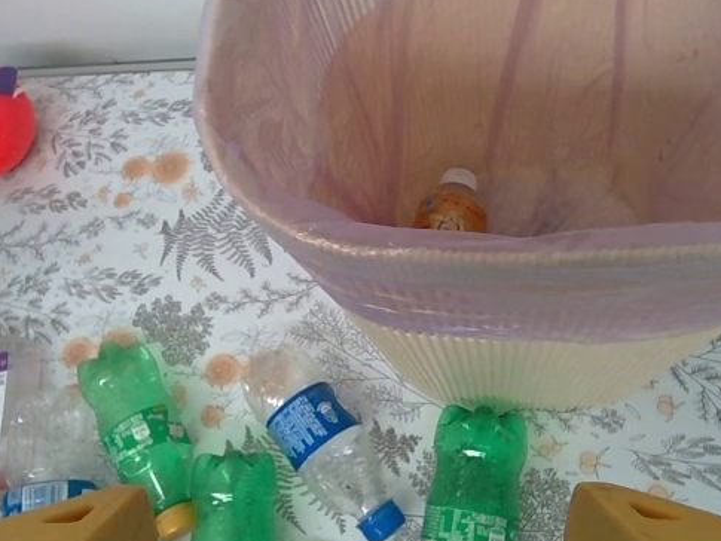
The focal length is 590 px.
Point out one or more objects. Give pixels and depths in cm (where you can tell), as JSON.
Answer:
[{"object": "blue-labelled clear bottle", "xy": [326, 443]}, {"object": "green bottle", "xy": [474, 517], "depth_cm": 35.4}]

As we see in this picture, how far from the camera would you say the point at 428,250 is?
165 millimetres

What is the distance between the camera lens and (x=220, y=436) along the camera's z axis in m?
0.47

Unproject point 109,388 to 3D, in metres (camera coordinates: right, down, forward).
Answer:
(-0.194, 0.091, 0.445)

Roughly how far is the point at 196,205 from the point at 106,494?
513 mm

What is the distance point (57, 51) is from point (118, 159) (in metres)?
0.23

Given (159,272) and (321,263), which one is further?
(159,272)

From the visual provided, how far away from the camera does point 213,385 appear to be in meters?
0.49

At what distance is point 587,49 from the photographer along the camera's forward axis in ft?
1.23

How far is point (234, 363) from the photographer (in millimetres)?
494

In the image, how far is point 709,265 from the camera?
0.514ft

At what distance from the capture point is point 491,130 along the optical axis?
461 mm

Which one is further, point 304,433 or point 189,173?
point 189,173

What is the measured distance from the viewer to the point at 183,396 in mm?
491

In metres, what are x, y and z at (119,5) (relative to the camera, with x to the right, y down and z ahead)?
(-0.263, -0.289, 0.647)

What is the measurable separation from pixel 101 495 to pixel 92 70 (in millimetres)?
727

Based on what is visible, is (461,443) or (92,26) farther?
(92,26)

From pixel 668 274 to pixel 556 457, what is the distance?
0.29 meters
